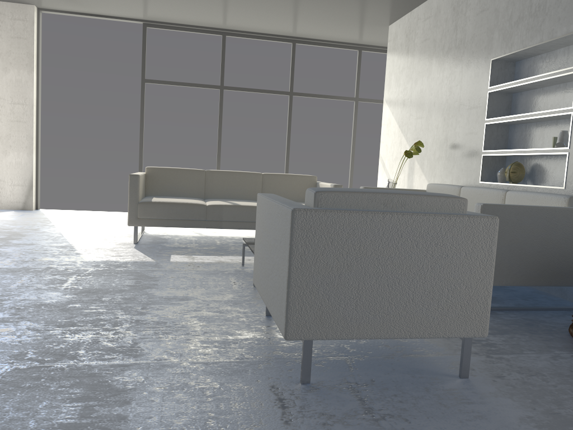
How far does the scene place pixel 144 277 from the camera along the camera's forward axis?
3.04m

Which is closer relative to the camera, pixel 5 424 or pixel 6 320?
pixel 5 424

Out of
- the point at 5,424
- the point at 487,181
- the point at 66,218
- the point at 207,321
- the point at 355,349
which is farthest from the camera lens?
the point at 66,218

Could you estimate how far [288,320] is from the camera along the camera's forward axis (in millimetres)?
1622

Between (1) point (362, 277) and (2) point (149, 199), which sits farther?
(2) point (149, 199)

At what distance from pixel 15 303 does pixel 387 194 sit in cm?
184

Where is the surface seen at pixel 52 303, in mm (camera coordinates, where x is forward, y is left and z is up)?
(2411, 1135, -431)

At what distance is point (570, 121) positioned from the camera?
11.2 feet

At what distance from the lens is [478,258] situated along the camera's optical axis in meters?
1.74

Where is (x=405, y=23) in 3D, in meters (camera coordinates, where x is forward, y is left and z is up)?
(5.56, -1.34, 2.14)

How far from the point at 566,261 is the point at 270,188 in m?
2.89

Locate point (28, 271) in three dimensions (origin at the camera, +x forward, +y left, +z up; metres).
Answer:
(3.03, 1.57, -0.35)

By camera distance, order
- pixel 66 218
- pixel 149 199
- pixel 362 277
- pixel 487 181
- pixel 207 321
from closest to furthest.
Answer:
pixel 362 277 < pixel 207 321 < pixel 487 181 < pixel 149 199 < pixel 66 218

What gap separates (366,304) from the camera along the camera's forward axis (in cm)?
167

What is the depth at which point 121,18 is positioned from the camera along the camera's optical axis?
6.32 meters

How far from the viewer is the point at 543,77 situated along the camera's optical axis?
11.1ft

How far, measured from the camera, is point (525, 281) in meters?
2.70

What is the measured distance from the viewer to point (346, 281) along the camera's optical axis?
1646mm

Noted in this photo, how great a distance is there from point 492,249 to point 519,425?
57 cm

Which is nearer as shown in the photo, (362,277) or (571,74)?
(362,277)

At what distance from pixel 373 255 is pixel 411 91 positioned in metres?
4.13

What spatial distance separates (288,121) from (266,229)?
5054mm

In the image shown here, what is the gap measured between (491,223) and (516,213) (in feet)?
3.43
